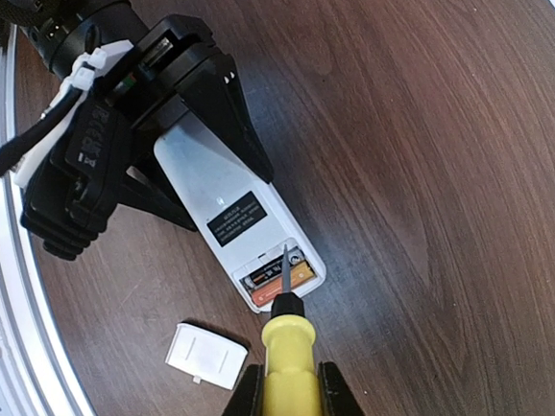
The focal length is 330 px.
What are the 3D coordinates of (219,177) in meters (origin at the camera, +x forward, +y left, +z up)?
(0.185, 0.033, 0.017)

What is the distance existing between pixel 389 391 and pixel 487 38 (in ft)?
1.17

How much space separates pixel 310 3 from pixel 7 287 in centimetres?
35.8

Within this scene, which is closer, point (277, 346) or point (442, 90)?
point (277, 346)

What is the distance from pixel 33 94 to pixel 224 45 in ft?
0.59

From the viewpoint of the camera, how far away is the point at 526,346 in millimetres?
213

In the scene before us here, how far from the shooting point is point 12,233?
0.20 meters

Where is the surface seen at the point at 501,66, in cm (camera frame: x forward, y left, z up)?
(26.3, -23.4, 14.8)

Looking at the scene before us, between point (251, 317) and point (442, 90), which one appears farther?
point (442, 90)

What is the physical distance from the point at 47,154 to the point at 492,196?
29.4cm

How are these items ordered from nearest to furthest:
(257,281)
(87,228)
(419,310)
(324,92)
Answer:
(87,228) → (257,281) → (419,310) → (324,92)

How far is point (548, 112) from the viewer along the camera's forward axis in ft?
0.85

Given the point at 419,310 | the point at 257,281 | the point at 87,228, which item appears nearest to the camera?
the point at 87,228

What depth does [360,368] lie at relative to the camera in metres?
0.20

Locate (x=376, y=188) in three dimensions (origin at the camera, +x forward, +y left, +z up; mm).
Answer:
(228, -72, 14)

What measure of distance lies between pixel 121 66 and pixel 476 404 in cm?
33.8

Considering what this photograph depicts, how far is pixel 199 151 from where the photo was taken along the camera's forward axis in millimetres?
185

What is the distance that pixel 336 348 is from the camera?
0.21m

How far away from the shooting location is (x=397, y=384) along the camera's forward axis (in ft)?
0.67

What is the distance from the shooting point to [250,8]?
25.1 cm

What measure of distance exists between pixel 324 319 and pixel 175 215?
11.9 centimetres

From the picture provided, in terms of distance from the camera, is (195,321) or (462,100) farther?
(462,100)

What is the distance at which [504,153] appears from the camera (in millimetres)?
243
